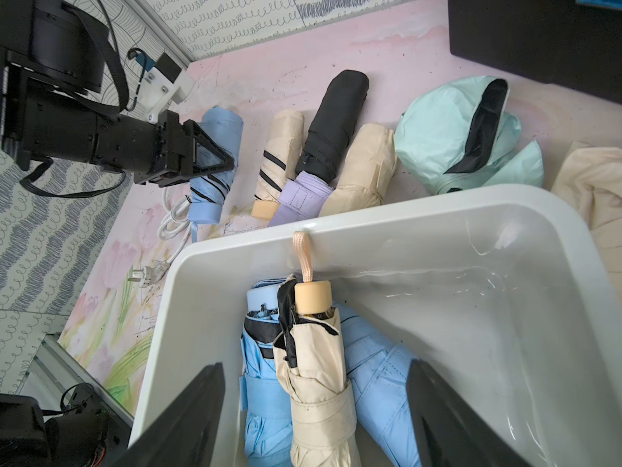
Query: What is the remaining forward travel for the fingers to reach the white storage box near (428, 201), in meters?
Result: It's 0.088 meters.
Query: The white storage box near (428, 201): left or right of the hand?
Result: My answer: right.
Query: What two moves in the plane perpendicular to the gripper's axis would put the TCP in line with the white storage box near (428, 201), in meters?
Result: Shift 0.070 meters to the right and 0.030 meters up.
